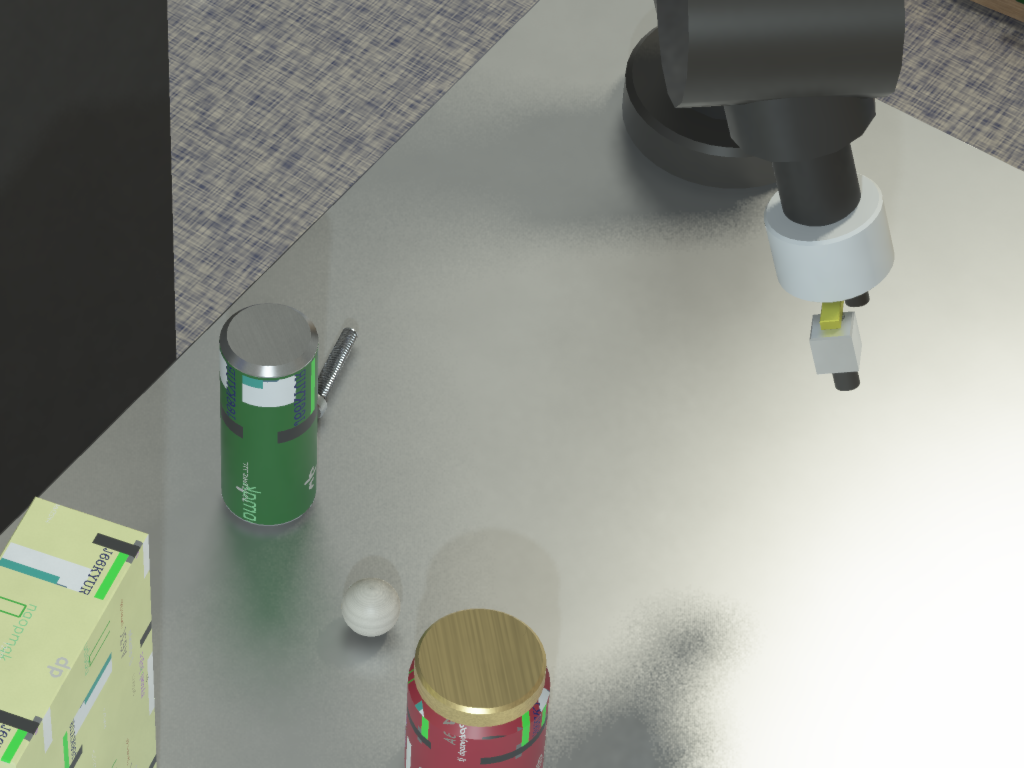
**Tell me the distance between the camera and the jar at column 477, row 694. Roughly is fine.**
Its depth is about 2.0 m.

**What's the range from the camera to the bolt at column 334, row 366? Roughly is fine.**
The bolt at column 334, row 366 sits about 2.2 m away.

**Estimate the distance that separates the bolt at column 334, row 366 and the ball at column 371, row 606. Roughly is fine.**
I get 0.2 m.

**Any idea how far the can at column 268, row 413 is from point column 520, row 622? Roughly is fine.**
It's about 0.2 m.

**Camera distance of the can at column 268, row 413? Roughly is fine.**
Roughly 2.1 m from the viewpoint.

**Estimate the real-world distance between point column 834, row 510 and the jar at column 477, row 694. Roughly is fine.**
My estimate is 0.3 m.

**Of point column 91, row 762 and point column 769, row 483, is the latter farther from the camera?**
yep

